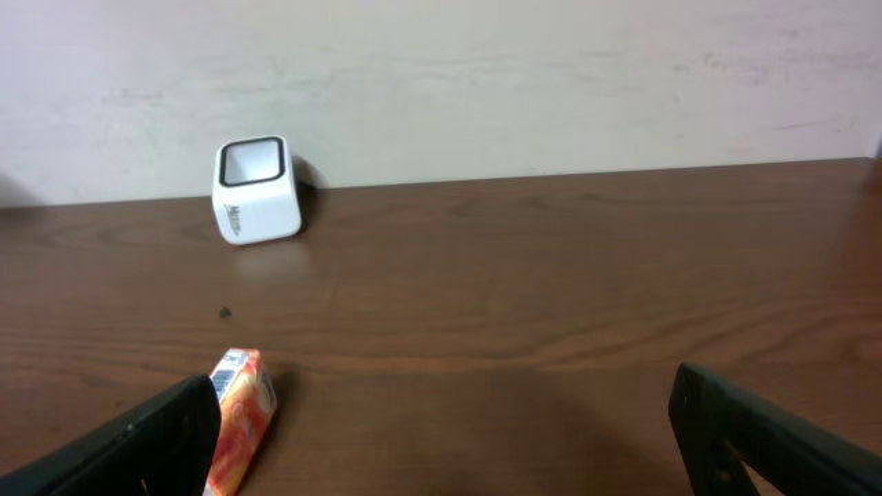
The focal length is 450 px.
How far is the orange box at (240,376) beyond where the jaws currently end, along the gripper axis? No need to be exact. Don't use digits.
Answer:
thirteen centimetres
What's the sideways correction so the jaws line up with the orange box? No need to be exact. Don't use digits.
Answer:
eleven centimetres left
